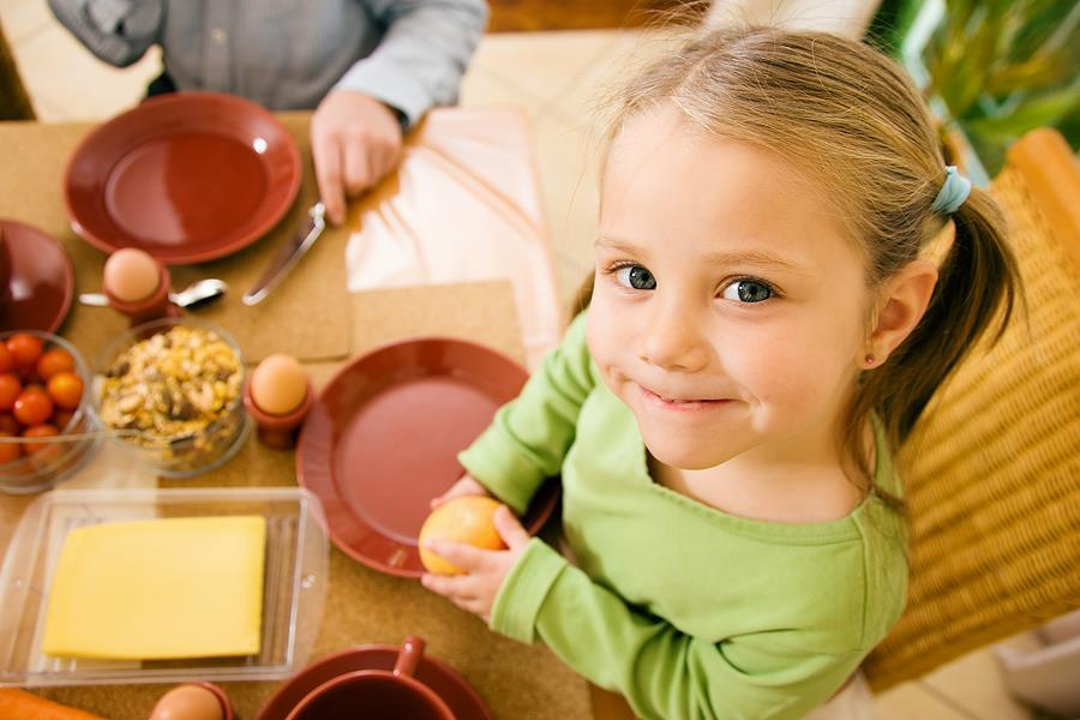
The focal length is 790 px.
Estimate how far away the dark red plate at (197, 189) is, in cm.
105.1
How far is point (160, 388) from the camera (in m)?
0.819
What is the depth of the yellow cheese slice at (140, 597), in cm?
72.9
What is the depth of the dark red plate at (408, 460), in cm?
88.4
